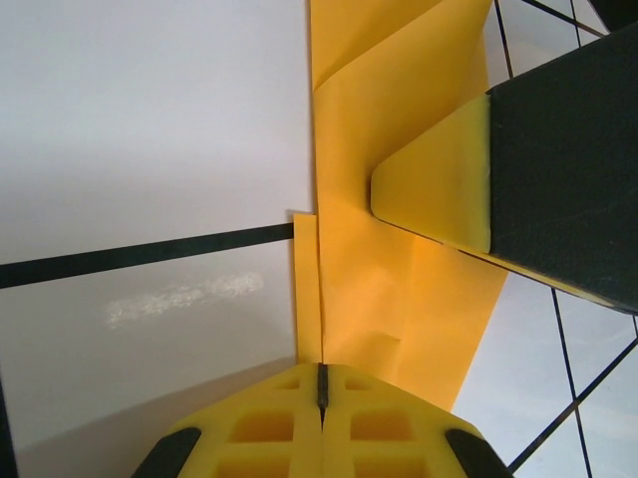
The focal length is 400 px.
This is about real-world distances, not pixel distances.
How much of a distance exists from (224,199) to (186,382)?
40 millimetres

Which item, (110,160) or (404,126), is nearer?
(110,160)

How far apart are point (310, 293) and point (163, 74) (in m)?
0.061

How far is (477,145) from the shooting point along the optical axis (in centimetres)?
8.6

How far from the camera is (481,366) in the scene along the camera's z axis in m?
0.142

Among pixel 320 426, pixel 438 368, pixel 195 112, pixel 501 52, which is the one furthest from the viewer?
pixel 501 52

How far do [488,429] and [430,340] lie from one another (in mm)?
46

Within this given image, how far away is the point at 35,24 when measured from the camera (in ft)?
0.237

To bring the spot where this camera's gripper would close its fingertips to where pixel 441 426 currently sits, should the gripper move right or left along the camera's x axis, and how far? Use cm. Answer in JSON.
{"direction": "right", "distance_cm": 1.9}

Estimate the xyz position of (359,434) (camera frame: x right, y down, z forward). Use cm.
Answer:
(0.8, 3.6, 7.4)

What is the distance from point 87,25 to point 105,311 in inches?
2.22

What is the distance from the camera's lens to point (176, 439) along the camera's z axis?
0.061 m

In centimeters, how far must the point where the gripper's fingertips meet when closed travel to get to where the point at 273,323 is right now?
1.9

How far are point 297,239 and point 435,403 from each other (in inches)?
2.80

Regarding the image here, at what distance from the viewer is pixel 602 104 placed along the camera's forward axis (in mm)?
77

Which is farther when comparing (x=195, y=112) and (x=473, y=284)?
(x=473, y=284)

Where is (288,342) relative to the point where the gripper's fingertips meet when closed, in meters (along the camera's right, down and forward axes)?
(-0.008, -0.010, 0.002)

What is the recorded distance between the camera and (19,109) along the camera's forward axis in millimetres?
69

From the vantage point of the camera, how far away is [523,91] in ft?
0.273

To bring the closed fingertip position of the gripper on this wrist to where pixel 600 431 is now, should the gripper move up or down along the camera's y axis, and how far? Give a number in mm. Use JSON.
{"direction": "down", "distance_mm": 60}

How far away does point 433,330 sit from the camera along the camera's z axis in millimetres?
127

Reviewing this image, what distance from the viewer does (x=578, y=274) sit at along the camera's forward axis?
7.8 cm

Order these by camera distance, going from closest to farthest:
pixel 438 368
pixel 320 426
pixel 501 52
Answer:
pixel 320 426, pixel 438 368, pixel 501 52

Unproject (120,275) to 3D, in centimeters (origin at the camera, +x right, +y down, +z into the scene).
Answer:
(-3.8, 0.7, 7.6)

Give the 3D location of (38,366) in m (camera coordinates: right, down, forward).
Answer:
(-0.048, 0.021, 0.067)

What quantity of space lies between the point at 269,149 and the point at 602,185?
73 millimetres

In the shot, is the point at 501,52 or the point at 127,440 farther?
the point at 501,52
